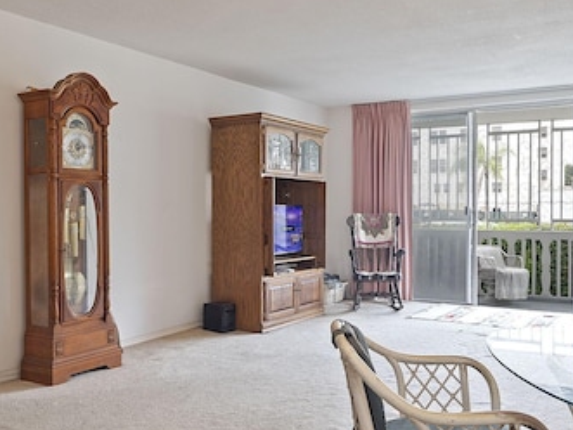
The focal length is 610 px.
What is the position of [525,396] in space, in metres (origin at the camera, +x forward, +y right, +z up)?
(3.50, 1.41, -1.07)

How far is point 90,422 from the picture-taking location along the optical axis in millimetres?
3237

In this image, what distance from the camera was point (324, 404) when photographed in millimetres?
3451

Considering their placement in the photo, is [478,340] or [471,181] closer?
[478,340]

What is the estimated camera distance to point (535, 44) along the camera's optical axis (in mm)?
4737

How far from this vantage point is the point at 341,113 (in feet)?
25.5

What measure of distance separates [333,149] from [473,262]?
2.25m

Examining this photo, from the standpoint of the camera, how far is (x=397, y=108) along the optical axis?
7320mm

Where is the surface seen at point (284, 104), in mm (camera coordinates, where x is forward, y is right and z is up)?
(7123, -10, 1266)

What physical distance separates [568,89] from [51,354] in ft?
18.1

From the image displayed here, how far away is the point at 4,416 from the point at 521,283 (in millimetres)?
5944

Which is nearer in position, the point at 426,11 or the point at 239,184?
the point at 426,11

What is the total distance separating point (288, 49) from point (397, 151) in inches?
107

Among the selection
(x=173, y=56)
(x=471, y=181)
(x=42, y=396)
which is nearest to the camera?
(x=42, y=396)

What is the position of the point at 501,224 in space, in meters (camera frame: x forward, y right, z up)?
(7.97, 2.86, -0.13)

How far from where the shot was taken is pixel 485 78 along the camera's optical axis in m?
5.96

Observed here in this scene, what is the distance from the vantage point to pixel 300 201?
696 cm

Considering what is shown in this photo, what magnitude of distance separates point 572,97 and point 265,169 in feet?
11.1

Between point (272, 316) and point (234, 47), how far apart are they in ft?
7.97

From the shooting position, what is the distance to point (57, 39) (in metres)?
4.55

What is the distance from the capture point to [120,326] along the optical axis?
500 centimetres

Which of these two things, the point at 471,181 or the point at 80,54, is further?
the point at 471,181

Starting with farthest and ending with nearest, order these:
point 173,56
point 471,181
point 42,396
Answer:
point 471,181 > point 173,56 > point 42,396
